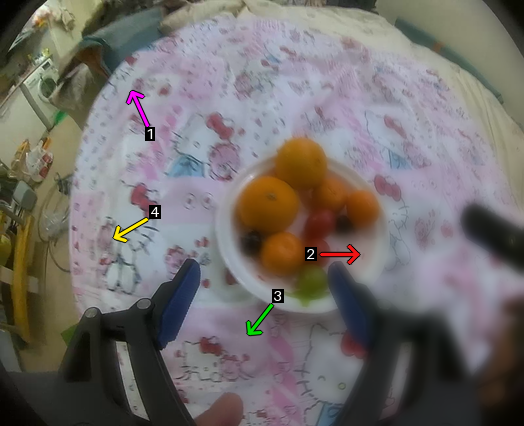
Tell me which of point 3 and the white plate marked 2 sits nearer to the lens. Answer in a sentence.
When point 3 and the white plate marked 2 are compared by distance to the camera, the closer is point 3.
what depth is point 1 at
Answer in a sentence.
The distance between the lens and point 1 is 282 mm.
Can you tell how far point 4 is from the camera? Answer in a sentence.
Looking through the camera, point 4 is about 188 mm away.
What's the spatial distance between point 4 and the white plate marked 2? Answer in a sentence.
Taking depth into account, point 4 and the white plate marked 2 are 286 mm apart.
